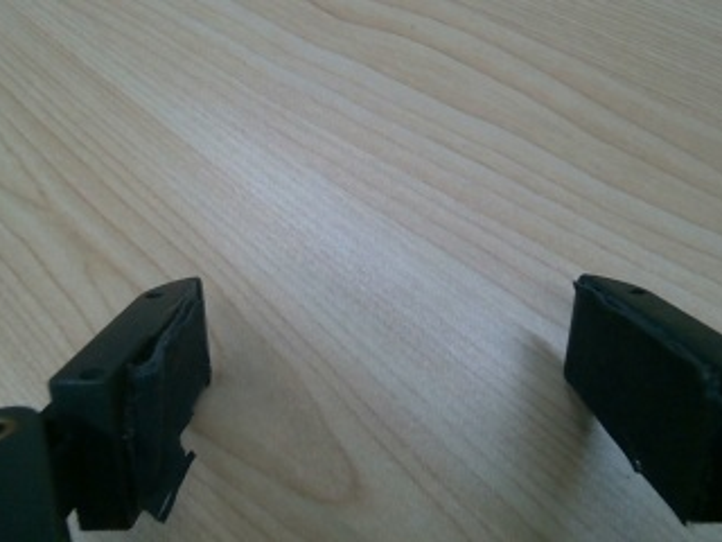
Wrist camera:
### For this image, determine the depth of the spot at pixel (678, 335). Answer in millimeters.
Approximately 68 millimeters.

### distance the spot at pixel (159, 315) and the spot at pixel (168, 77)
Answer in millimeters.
approx 101 millimeters

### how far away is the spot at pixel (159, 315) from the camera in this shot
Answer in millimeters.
Depth: 76 millimeters.

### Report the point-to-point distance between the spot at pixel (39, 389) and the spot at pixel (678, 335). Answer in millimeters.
Close to 117 millimeters.

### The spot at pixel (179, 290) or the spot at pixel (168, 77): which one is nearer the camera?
It looks like the spot at pixel (179, 290) is nearer.

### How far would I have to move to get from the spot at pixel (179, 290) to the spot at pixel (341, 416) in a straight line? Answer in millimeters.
Roughly 42 millimeters.

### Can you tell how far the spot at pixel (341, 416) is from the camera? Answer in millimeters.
Close to 101 millimeters.

